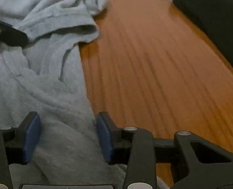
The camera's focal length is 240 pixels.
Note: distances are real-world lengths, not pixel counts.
<question>Find the distance between point (54, 6) and point (117, 60).</question>
<answer>It comes to 10.4 centimetres.</answer>
<question>the depth at point (21, 146)?</question>
<answer>About 8.8 centimetres.</answer>
<question>Find the depth of point (74, 30).</question>
<answer>That's 29.2 centimetres.</answer>
<question>Please determine how far apart point (176, 30) and point (21, 146) are.</question>
<answer>Estimated: 32.5 centimetres.</answer>
